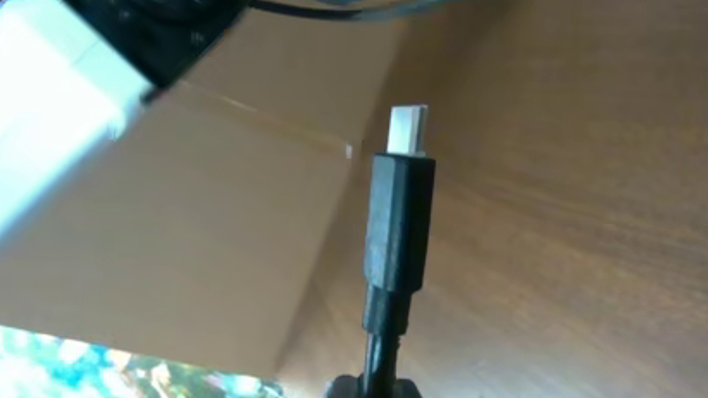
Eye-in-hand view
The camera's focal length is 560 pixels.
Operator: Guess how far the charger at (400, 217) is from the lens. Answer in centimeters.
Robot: 8 cm.
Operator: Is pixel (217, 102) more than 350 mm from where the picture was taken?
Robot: Yes.
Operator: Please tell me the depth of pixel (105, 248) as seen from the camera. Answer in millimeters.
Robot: 835 mm.
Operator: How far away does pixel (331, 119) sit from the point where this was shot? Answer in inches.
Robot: 35 in.
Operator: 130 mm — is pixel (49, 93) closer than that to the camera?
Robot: No.
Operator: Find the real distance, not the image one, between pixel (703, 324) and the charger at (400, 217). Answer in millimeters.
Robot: 307 mm.
